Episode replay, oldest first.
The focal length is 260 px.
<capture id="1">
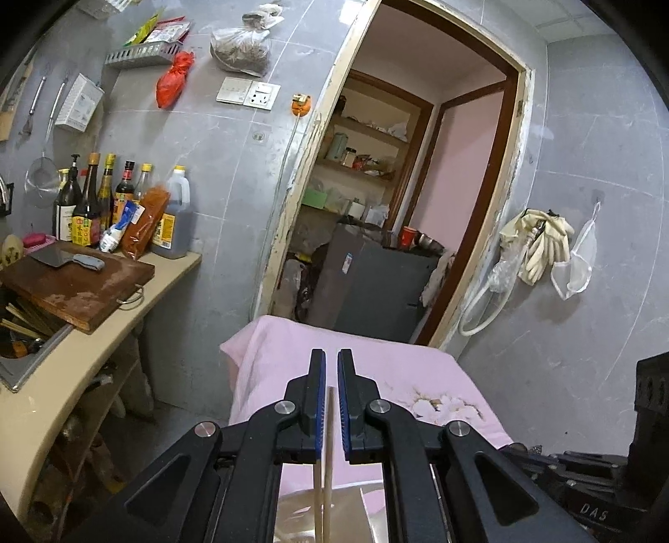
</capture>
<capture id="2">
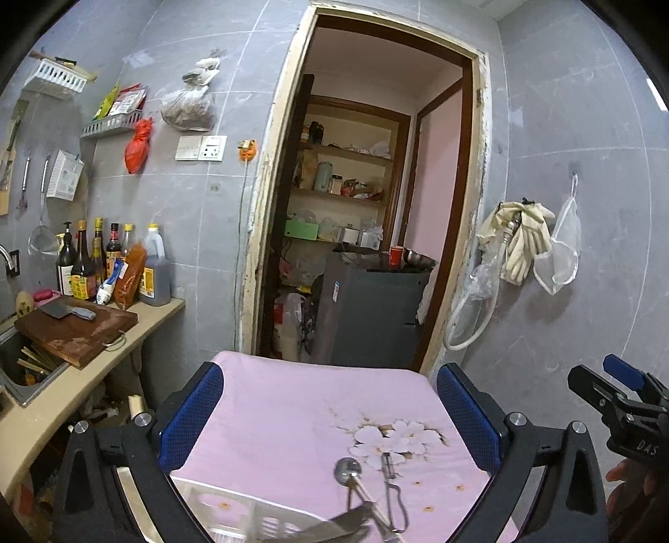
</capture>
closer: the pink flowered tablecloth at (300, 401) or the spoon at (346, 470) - The spoon
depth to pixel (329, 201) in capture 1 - 193 cm
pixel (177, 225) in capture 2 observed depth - 71 cm
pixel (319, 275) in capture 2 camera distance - 202 cm
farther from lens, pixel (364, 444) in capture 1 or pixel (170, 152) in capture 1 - Pixel (170, 152) in capture 1
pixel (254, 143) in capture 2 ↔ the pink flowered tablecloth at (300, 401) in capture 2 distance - 71 cm
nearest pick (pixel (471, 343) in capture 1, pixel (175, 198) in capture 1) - Pixel (175, 198) in capture 1
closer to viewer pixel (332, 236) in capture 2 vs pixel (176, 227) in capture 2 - Pixel (176, 227) in capture 2
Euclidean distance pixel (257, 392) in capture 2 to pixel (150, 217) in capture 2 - 69 cm
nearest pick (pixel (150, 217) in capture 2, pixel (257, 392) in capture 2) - Pixel (257, 392) in capture 2
